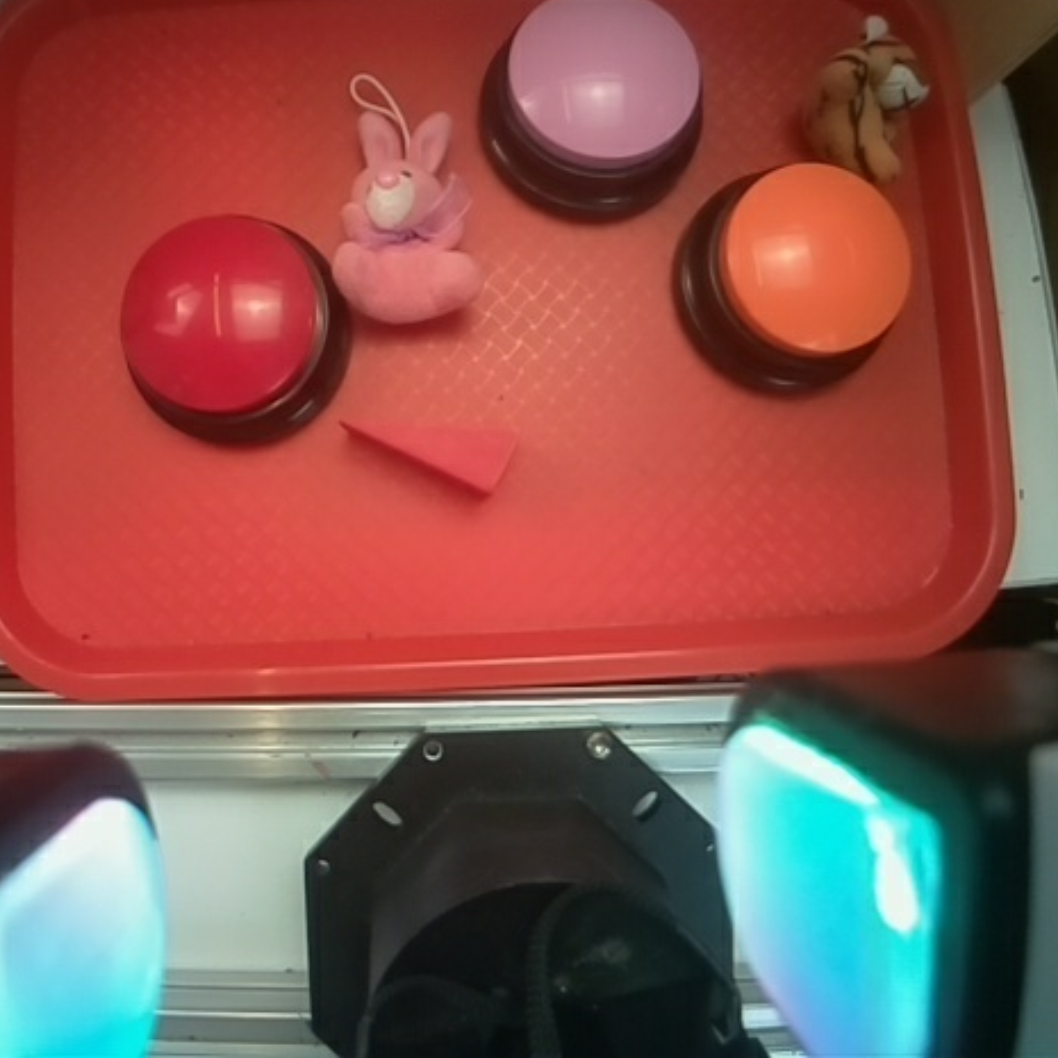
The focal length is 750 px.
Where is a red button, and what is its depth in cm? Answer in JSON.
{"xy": [226, 319], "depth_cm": 26.8}
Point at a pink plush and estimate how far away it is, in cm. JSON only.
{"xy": [406, 233], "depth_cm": 27.3}
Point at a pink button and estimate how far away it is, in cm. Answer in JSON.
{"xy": [604, 80], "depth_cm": 26.6}
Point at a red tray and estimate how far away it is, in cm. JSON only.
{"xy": [32, 579], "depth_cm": 29.9}
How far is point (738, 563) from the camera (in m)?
0.300
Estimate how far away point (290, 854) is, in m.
0.299
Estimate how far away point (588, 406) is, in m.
0.301
